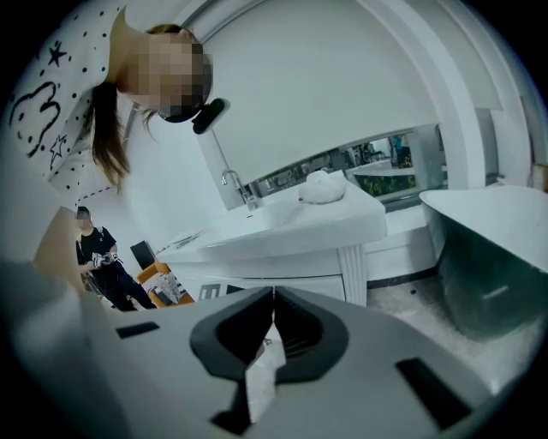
i need the depth for the chrome tap at 247,195
I need it in centimeters. Answer: 72.1 cm
Tell me how far into the scene the point at 250,201 sits, measured from the camera. I need it in centimeters. Answer: 72.7 cm
Check which of the point at 185,206 and the point at 306,138 is farther from the camera. Answer: the point at 185,206
